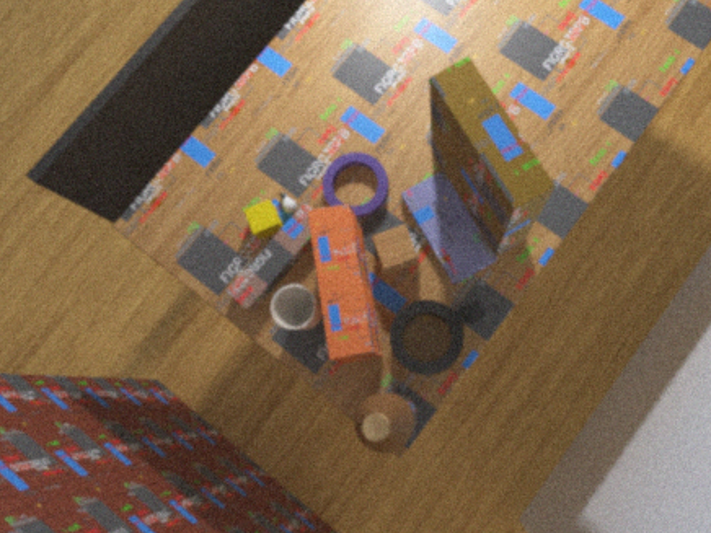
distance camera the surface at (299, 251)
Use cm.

around 110.8 centimeters

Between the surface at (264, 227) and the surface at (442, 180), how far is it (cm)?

around 29.6 centimeters

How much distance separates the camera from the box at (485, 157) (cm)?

around 82.9 centimeters

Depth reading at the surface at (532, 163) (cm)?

around 82.0 centimeters

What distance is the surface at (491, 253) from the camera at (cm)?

around 108.1 centimeters

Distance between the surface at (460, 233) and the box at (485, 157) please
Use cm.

around 27.6 centimeters

